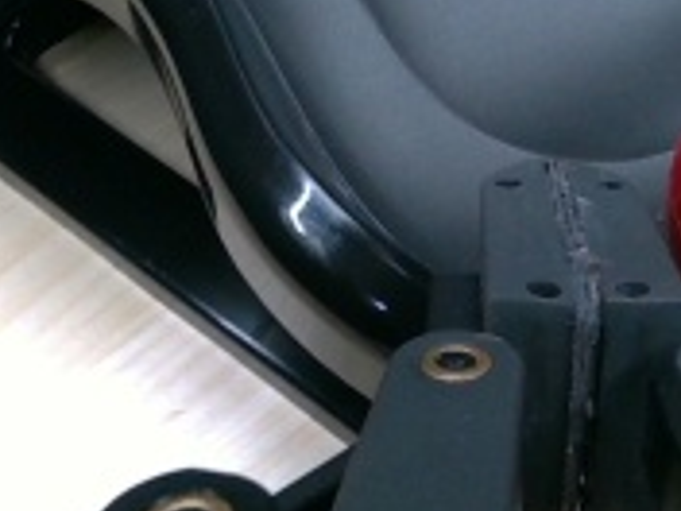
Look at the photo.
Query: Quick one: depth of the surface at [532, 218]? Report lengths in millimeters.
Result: I'd say 98 mm.
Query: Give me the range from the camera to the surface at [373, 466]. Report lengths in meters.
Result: Its depth is about 0.062 m.
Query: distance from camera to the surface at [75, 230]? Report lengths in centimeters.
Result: Roughly 24.5 cm from the viewpoint.
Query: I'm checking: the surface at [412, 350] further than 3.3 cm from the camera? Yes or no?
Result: yes
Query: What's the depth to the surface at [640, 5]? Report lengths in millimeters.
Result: Looks like 174 mm.
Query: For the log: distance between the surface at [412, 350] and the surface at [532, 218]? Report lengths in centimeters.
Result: approx 3.1 cm
